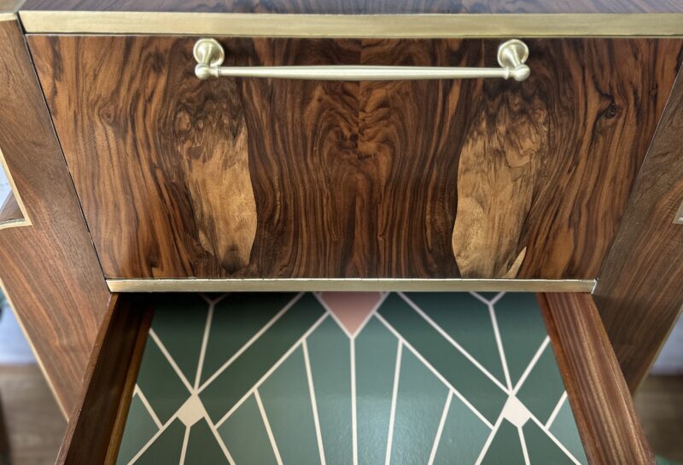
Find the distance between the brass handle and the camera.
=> About 546 mm
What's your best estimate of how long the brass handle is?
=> About 211 mm
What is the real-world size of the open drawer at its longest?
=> About 420 mm
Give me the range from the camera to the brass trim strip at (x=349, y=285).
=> About 679 mm
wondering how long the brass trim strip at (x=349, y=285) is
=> About 385 mm
